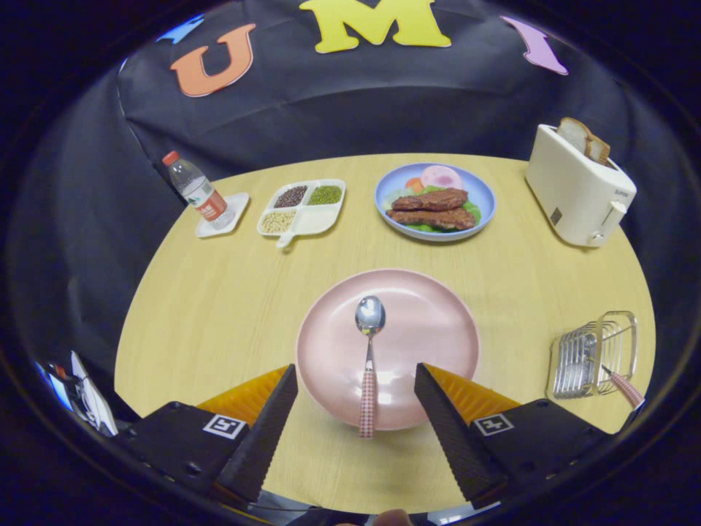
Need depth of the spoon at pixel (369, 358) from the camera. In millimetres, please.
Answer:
It's 238 mm away.
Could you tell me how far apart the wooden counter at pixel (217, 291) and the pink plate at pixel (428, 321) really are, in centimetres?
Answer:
They're about 33 cm apart.
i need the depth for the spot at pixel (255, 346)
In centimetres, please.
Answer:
Around 27 cm.
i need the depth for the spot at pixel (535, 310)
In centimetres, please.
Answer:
Around 23 cm.
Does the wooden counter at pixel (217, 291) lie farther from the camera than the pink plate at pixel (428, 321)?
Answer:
yes
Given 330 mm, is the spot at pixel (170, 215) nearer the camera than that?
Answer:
no
